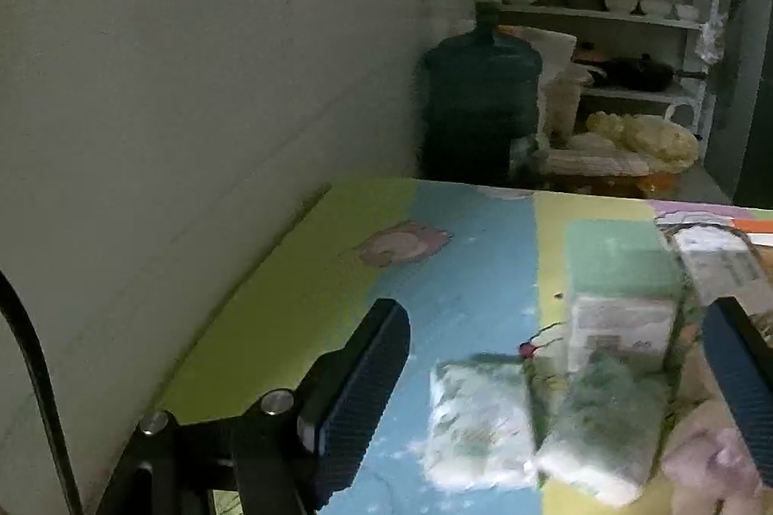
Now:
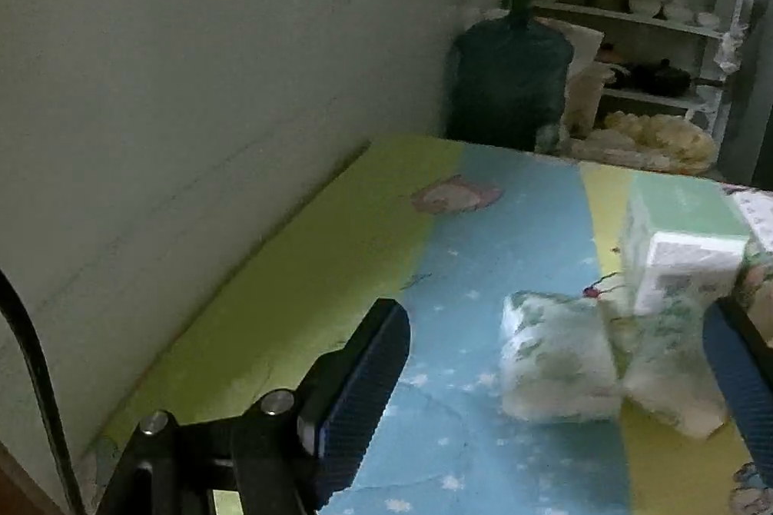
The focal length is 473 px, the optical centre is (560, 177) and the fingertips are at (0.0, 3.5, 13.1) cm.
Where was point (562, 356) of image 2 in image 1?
[479, 430]
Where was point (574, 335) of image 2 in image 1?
[492, 408]
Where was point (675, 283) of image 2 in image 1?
[603, 343]
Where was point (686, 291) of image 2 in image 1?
[614, 353]
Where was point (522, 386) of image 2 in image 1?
[441, 459]
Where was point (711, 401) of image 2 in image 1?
[629, 472]
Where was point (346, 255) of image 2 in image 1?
[295, 317]
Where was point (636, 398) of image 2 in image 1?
[551, 471]
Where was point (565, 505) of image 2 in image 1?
out of view
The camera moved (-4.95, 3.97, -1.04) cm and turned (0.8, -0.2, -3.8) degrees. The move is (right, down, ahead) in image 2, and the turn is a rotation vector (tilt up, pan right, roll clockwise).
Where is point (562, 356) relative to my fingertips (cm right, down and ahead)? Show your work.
Same point in image 1: (479, 430)
Lens distortion: too large to triangulate
Estimated depth ≈ 21.8 cm
Right of the camera ≈ 0.1 cm
Down from the camera ≈ 8.7 cm
From the fingertips = (right, down, depth) - fingertips = (0.1, 8.7, 21.8) - (0.0, 3.5, 13.1) = (0.1, 5.2, 8.7) cm
Between the fingers? no
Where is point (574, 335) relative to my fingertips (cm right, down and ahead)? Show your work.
Same point in image 1: (492, 408)
Lens distortion: too large to triangulate
Estimated depth ≈ 23.1 cm
Right of the camera ≈ 0.7 cm
Down from the camera ≈ 8.0 cm
From the fingertips = (right, down, depth) - fingertips = (0.7, 8.0, 23.1) - (0.0, 3.5, 13.1) = (0.7, 4.5, 10.0) cm
Between the fingers? no
